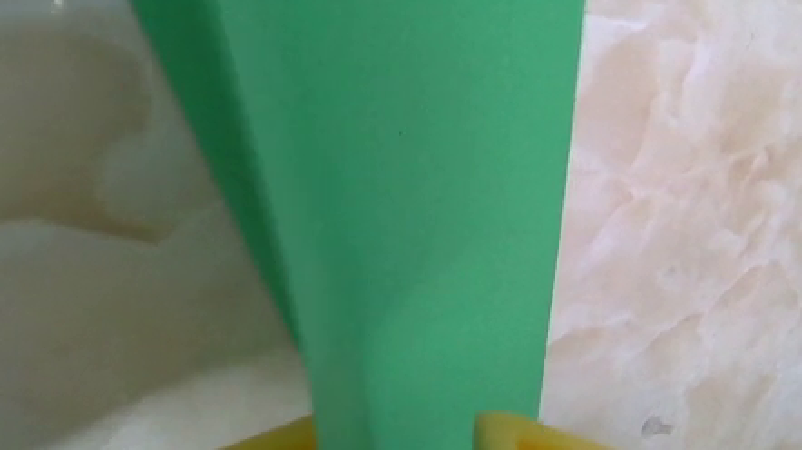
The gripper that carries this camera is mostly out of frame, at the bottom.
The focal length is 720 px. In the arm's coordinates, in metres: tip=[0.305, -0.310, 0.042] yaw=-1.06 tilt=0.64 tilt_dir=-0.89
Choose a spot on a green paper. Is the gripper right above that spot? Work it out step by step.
Green paper: at (374, 77)
Going straight down, the gripper lands at: (320, 348)
Gap right in the picture ≈ 0.011 m
Gap up in the picture ≈ 0.043 m
Picture right, in the arm's axes = (cos(yaw), sin(yaw)) = (cos(-1.06), sin(-1.06)) = (0.489, -0.872)
Picture up, in the arm's axes = (-sin(yaw), cos(yaw)) = (0.872, 0.489)
Move = gap right × picture right + gap up × picture up = 0.011 × (0.489, -0.872) + 0.043 × (0.872, 0.489) = (0.043, 0.011) m
New position = tip + move = (0.305, -0.310) + (0.043, 0.011) = (0.348, -0.299) m
Length of the move = √(0.043² + 0.011²) = 0.044 m
Lined up (within 0.02 m)? 0.044 ≥ 0.02, so no
